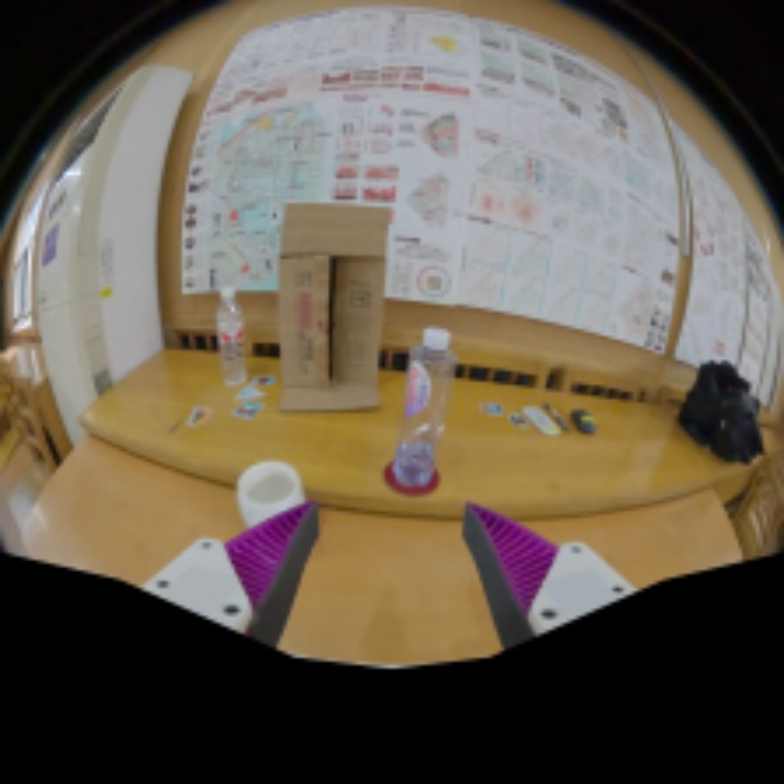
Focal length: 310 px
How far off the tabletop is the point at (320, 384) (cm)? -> about 6.4 centimetres
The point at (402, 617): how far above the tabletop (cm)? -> about 0.0 centimetres
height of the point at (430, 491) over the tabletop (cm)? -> about 4.7 centimetres
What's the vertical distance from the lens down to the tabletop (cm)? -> about 39.0 centimetres
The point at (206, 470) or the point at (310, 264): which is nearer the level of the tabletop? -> the point at (206, 470)
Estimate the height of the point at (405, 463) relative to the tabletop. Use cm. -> about 8.7 centimetres
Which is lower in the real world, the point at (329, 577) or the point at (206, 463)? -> the point at (329, 577)
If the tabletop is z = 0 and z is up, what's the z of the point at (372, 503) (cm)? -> about 2.9 centimetres
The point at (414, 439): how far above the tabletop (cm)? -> about 13.4 centimetres
